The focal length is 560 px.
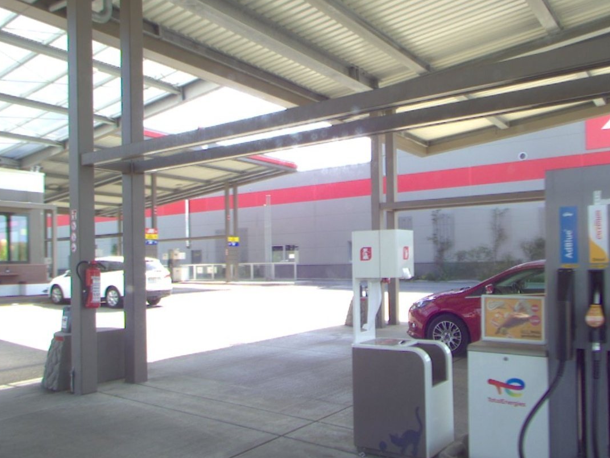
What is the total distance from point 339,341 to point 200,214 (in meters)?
34.5

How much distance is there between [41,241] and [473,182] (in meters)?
21.9

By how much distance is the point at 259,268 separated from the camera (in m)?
39.5

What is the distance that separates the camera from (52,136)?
1855 centimetres

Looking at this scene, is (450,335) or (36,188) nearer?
(450,335)

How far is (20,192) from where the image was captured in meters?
20.2

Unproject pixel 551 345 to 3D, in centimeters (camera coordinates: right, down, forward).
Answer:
(160, 73, 361)

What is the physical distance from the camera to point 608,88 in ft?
12.5

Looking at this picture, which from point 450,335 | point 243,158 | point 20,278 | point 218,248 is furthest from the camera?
point 218,248

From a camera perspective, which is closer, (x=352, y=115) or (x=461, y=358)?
(x=352, y=115)

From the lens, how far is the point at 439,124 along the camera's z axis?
4568 millimetres

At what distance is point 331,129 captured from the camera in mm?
5106

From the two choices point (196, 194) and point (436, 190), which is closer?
point (436, 190)

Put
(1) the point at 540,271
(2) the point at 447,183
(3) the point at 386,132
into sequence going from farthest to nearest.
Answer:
(2) the point at 447,183, (3) the point at 386,132, (1) the point at 540,271

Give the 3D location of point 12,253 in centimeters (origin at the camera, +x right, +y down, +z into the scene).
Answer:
(-1174, 96, 2230)

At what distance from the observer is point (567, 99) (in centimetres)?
396

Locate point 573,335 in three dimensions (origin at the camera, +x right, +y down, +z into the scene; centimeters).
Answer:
(160, 61, 330)

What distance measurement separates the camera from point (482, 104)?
431 cm

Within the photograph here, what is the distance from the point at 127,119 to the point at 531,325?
5110mm

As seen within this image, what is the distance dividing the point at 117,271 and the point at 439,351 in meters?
11.1

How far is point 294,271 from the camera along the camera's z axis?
124ft

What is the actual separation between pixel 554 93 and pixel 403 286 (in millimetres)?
1698

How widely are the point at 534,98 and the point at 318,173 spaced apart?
3298 cm
